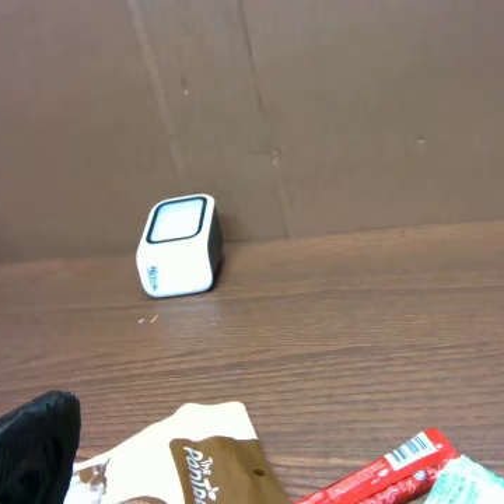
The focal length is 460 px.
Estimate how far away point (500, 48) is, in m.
0.51
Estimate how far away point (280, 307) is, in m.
0.49
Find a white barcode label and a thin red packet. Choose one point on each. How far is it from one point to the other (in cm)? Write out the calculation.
White barcode label: pixel (417, 448), depth ≈ 29.0 cm
Thin red packet: pixel (395, 478), depth ≈ 27.3 cm
Offset across the image ≈ 2.1 cm
Depth offset = 29.0 - 27.3 = 1.7 cm
Distance = sqrt(offset across the image^2 + depth offset^2) = sqrt(2.1^2 + 1.7^2) = 2.7 cm
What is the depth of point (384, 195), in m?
0.61
